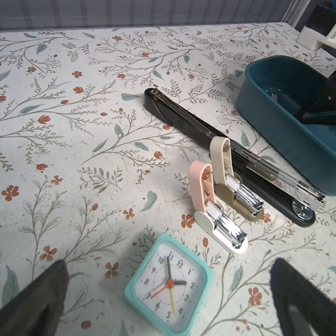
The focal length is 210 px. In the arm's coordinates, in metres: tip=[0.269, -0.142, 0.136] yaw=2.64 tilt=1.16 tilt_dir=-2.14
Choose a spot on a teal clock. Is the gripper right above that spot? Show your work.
Teal clock: at (168, 286)
Where the gripper would land: (148, 300)
Offset right in the picture ~ 0.017 m
Offset up in the picture ~ 0.009 m
Picture right, in the arm's axes = (cos(yaw), sin(yaw)) = (cos(2.64), sin(2.64)) = (-0.877, 0.481)
Picture up, in the arm's axes = (-sin(yaw), cos(yaw)) = (-0.481, -0.877)
Move = offset right * picture right + offset up * picture up = 0.017 * (-0.877, 0.481) + 0.009 * (-0.481, -0.877) = (-0.019, 0.000) m
Target = tip + move = (0.269, -0.142) + (-0.019, 0.000) = (0.250, -0.142) m
Distance to move = sqrt((-0.019)**2 + 0.000**2) = 0.019 m
Lined up (within 0.02 m)? 0.019 < 0.02, so yes
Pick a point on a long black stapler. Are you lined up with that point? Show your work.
Long black stapler: at (192, 129)
Where the gripper would land: (148, 300)
Offset right in the picture ~ 0.056 m
Offset up in the picture ~ 0.198 m
Picture right, in the arm's axes = (cos(yaw), sin(yaw)) = (cos(2.64), sin(2.64)) = (-0.877, 0.481)
Picture up, in the arm's axes = (-sin(yaw), cos(yaw)) = (-0.481, -0.877)
Move = offset right * picture right + offset up * picture up = 0.056 * (-0.877, 0.481) + 0.198 * (-0.481, -0.877) = (-0.144, -0.147) m
Target = tip + move = (0.269, -0.142) + (-0.144, -0.147) = (0.125, -0.289) m
Distance to move = sqrt((-0.144)**2 + (-0.147)**2) = 0.206 m
Lined up (within 0.02 m)? 0.206 >= 0.02, so no
